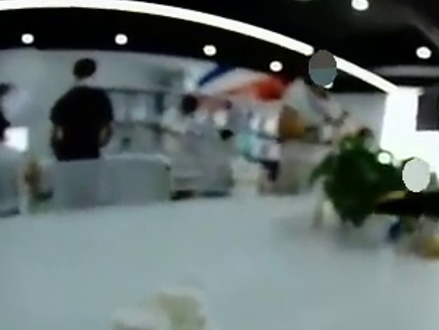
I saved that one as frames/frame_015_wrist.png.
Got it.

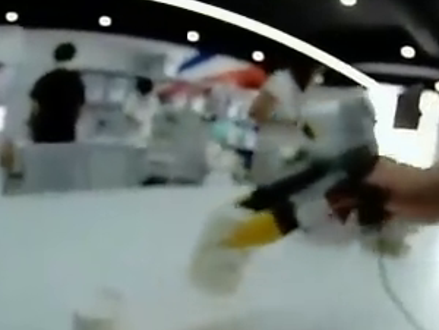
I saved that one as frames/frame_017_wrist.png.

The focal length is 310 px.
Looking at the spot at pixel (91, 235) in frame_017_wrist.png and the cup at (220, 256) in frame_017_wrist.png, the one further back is the spot at pixel (91, 235) in frame_017_wrist.png.
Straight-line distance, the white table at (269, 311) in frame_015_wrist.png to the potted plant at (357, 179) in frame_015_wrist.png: 503 millimeters.
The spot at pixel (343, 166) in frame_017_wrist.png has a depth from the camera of 301 millimeters.
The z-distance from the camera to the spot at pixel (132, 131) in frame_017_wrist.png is 5091 millimeters.
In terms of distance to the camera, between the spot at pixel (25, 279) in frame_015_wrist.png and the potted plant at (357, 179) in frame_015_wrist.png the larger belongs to the potted plant at (357, 179) in frame_015_wrist.png.
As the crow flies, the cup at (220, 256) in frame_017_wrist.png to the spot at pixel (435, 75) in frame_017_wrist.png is 5195 millimeters.
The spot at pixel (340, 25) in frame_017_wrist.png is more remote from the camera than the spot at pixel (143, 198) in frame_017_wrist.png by 2947 millimeters.
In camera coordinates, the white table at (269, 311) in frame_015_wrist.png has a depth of 436 millimeters.
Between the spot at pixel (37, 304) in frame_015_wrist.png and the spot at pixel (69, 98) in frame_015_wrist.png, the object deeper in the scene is the spot at pixel (69, 98) in frame_015_wrist.png.
